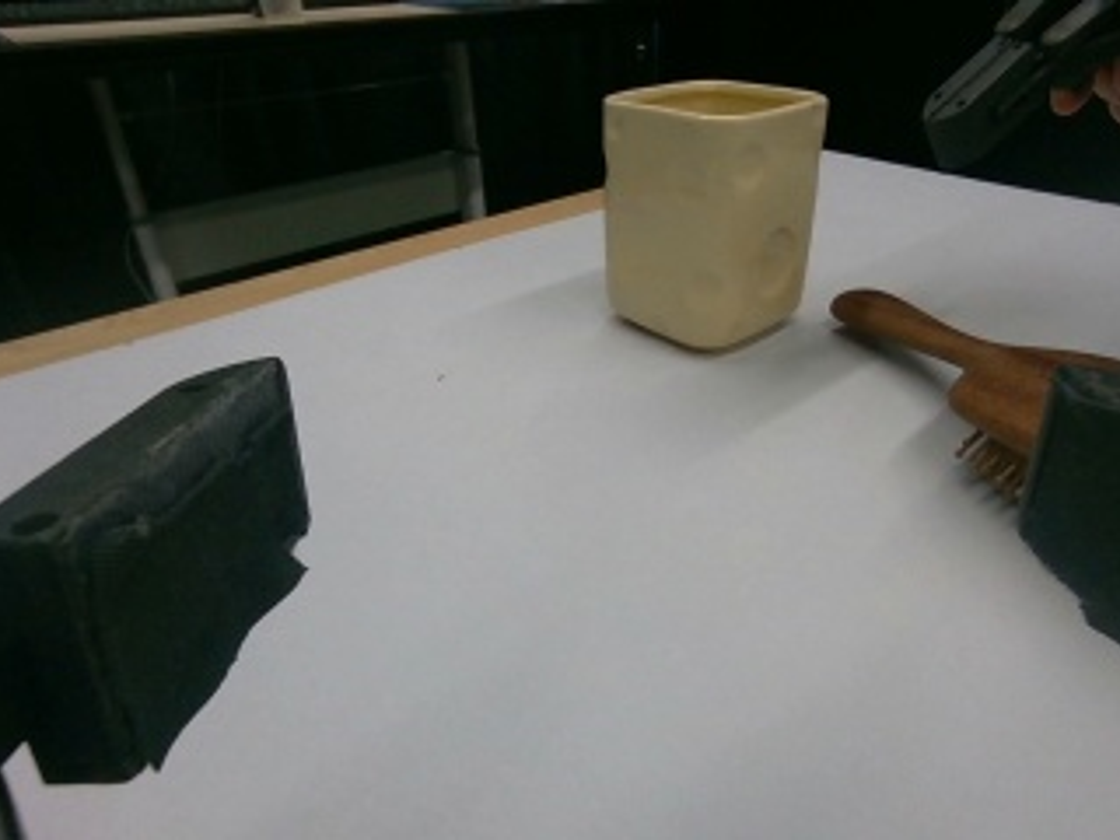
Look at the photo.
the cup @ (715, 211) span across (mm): 97
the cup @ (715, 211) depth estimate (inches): 13
